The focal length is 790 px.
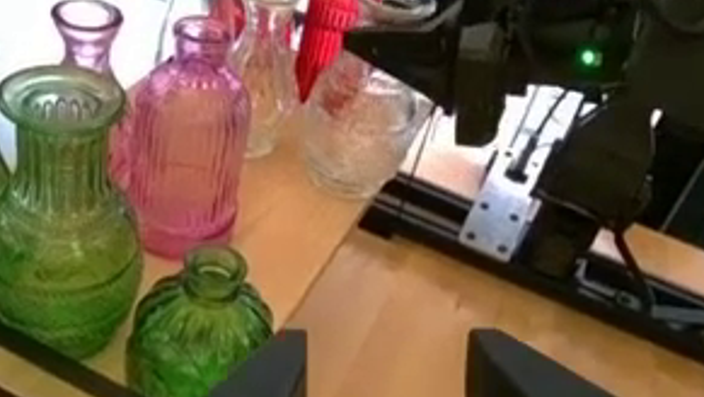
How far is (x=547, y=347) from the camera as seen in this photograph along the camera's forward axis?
668mm

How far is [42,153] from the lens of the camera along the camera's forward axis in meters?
0.30

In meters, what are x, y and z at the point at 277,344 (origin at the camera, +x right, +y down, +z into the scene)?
(-0.009, 0.018, 0.096)

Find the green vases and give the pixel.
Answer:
(52, 204)

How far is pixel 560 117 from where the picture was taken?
2.933 feet

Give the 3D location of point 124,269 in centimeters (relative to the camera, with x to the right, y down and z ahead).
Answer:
(-10.2, 3.2, 34.4)

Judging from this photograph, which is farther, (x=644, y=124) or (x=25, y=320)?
(x=644, y=124)

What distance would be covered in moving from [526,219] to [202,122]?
17.96 inches

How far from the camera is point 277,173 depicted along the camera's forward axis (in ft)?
1.70

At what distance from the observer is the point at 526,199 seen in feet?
2.61

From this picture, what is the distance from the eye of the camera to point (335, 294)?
66.0cm

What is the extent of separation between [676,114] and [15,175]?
11.50 inches

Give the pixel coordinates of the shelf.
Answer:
(330,211)

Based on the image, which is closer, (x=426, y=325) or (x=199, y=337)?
(x=199, y=337)

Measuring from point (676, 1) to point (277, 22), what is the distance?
23.4cm

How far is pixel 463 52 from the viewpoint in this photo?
15.22 inches

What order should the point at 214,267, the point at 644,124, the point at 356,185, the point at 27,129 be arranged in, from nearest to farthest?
the point at 27,129
the point at 214,267
the point at 356,185
the point at 644,124

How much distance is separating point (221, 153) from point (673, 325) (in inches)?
18.65

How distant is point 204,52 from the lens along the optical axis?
1.264 ft
